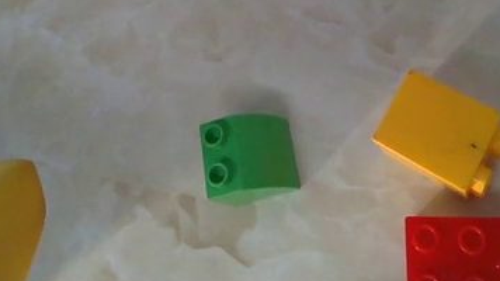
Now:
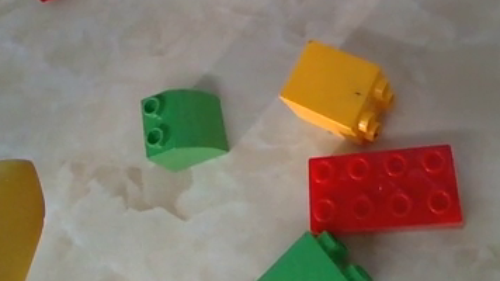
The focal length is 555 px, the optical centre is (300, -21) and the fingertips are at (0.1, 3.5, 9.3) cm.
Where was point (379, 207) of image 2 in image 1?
out of view
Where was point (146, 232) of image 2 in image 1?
[202, 275]
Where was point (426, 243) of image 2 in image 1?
out of view
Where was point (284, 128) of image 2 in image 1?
[368, 166]
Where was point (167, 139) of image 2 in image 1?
[232, 178]
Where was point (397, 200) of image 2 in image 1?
out of view
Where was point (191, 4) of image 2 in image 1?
[254, 3]
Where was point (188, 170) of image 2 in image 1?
[252, 206]
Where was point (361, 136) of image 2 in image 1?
[471, 194]
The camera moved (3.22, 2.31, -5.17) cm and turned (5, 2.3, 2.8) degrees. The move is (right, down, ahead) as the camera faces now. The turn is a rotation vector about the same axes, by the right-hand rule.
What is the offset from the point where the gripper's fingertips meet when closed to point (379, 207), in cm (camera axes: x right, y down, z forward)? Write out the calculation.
Match in image 1: out of view, so can't triangulate
Depth by eye ~ 22.9 cm
Right of the camera = (x - centre x) * depth / focal length = (379 - 300) * 22.9 / 555 = 3.3 cm
Down from the camera = (y - centre y) * depth / focal length = (207 - (-21)) * 22.9 / 555 = 9.4 cm
Offset = (right, down, depth) - fingertips = (3.3, 9.4, 22.9) - (0.1, 3.5, 9.3) = (3.2, 5.9, 13.6) cm
Would closing now pinch that exact spot? no
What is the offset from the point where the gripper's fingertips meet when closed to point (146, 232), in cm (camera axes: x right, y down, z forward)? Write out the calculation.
Match in image 1: (202, 275)
Lens distortion: small
Without the rotation = (202, 275) rotated by (-5, -2.3, -2.8) degrees = (190, 348)
Disparity in y = 348 - 232 = 116 px
Pixels from centre = 348 - (-21) = 369 px
Depth = (focal length * move down - pixels from centre * move ahead) / disparity = (555 * 2.31 - 369 * (-5.17)) / 116 = (1282.05 - (-1907.73)) / 116 = 3189.78 / 116 = 27.5 cm
Right of the camera ~ -7.7 cm
Down from the camera ~ 12.7 cm
Offset = (right, down, depth) - fingertips = (-7.7, 12.7, 27.5) - (0.1, 3.5, 9.3) = (-7.8, 9.2, 18.2) cm
Would closing now pinch that exact spot? no
